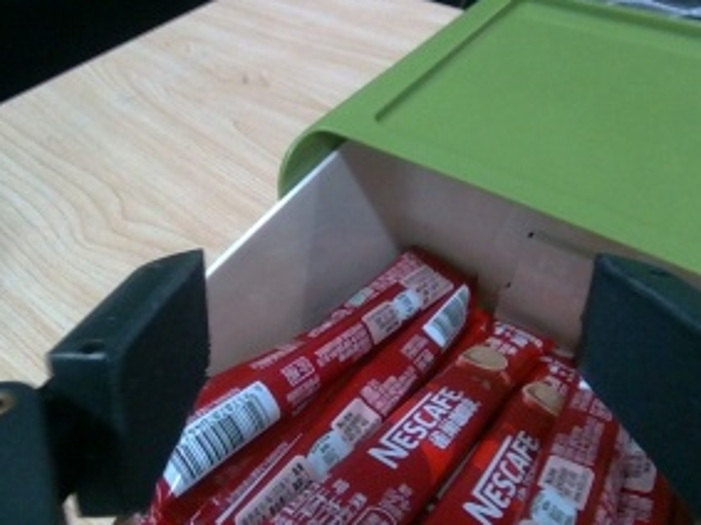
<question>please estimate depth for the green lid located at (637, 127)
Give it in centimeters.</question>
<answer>Close to 15.6 cm.</answer>
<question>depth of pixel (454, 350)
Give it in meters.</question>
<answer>Around 0.205 m.</answer>
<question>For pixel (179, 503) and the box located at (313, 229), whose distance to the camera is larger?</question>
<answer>The box located at (313, 229) lies farther out.</answer>
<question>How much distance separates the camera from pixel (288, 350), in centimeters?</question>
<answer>Roughly 16.1 cm.</answer>
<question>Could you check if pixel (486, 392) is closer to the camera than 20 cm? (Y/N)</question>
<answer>Y</answer>
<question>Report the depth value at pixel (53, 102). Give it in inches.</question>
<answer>Its depth is about 16.3 in.</answer>
